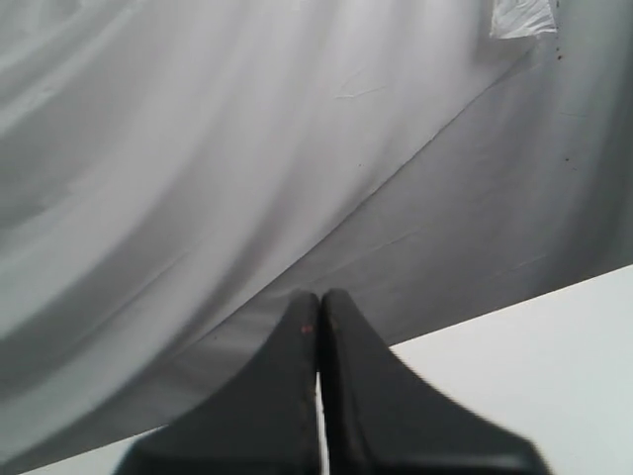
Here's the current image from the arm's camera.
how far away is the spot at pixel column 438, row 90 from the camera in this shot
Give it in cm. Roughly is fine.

Its depth is about 110 cm.

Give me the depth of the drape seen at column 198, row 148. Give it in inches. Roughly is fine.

The camera is 39 in from the drape seen at column 198, row 148.

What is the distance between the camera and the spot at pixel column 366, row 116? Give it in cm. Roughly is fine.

The camera is 107 cm from the spot at pixel column 366, row 116.

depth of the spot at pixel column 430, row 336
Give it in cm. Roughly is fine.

It's roughly 68 cm from the lens.

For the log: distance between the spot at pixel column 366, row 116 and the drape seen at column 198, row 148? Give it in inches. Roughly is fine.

The distance is about 15 in.

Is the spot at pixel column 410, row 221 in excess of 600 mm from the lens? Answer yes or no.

Yes

